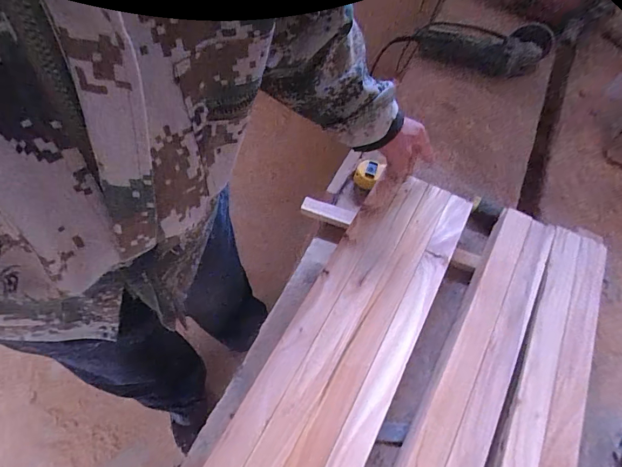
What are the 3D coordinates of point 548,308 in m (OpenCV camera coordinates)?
(0.356, 0.112, 0.586)

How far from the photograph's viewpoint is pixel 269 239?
1403 millimetres

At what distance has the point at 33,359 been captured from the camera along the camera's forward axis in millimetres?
1213

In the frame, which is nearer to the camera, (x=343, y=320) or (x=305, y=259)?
(x=343, y=320)

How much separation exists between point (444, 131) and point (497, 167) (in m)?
0.14

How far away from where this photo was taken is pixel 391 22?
0.99 meters

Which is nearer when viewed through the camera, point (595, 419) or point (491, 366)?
point (491, 366)

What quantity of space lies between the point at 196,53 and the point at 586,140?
0.98 m

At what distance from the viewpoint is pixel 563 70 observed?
3.175ft

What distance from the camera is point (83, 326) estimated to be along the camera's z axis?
0.51m

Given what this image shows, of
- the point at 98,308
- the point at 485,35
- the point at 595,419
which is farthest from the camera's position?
the point at 485,35

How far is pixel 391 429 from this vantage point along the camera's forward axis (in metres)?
0.54

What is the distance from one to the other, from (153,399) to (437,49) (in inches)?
46.86

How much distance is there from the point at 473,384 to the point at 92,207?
488 millimetres

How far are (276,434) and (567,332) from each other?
0.44 m

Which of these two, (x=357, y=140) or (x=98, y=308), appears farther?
(x=357, y=140)

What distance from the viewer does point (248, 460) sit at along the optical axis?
1.437 ft

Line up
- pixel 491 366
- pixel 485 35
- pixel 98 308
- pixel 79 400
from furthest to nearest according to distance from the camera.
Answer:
pixel 79 400 > pixel 485 35 > pixel 491 366 > pixel 98 308

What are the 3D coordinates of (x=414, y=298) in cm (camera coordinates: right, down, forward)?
(14.9, 9.4, 56.2)

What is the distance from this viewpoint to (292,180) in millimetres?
1371

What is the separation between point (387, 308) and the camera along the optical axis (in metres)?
0.55

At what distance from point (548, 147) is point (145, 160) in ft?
3.05

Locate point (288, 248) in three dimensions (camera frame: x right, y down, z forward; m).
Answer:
(-0.078, 0.052, 1.364)
